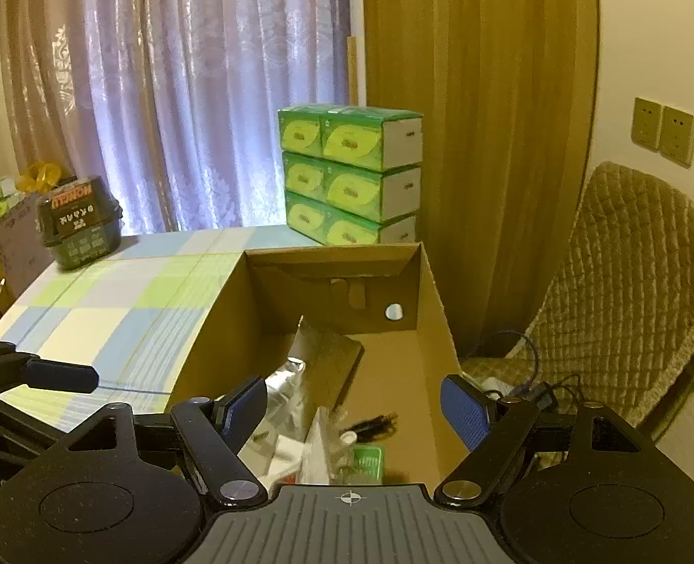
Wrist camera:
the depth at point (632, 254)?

52.2 centimeters

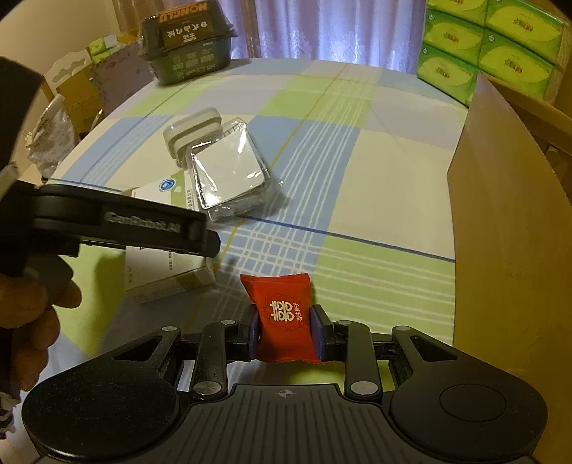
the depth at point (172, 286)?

18.9 centimeters

